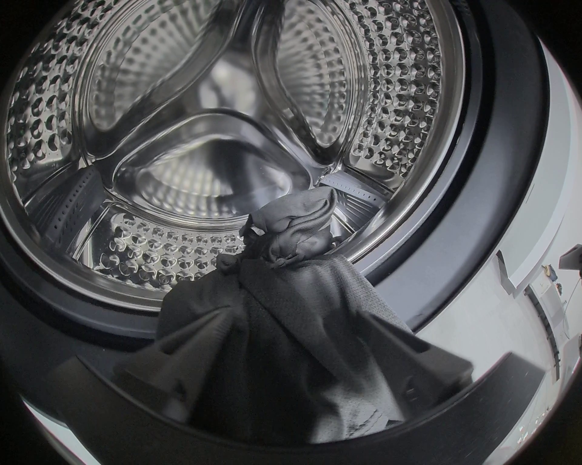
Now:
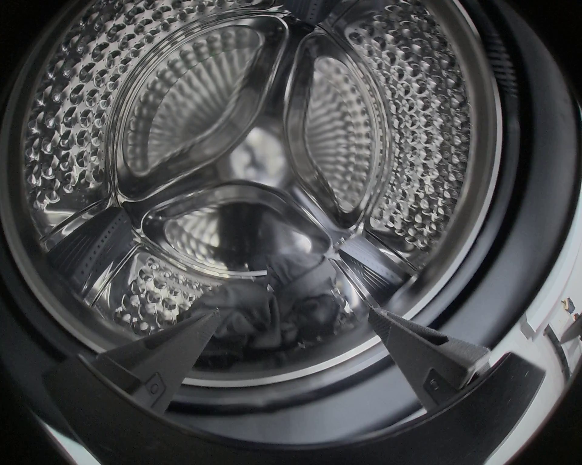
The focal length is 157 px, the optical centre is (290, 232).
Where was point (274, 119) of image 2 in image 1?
[244, 54]
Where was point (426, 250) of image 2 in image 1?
[406, 177]
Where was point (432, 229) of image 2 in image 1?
[411, 156]
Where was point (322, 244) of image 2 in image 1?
[302, 181]
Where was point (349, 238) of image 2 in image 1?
[329, 173]
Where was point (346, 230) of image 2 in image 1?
[325, 166]
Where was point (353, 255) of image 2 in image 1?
[334, 187]
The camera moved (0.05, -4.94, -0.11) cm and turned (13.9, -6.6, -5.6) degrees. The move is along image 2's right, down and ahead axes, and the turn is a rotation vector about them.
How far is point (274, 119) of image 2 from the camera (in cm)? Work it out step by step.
In image 1: (244, 54)
Lens distortion: too large to triangulate
Estimated depth ≈ 19.0 cm
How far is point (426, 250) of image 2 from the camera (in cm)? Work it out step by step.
In image 1: (406, 177)
Lens distortion: too large to triangulate
Estimated depth ≈ 20.4 cm
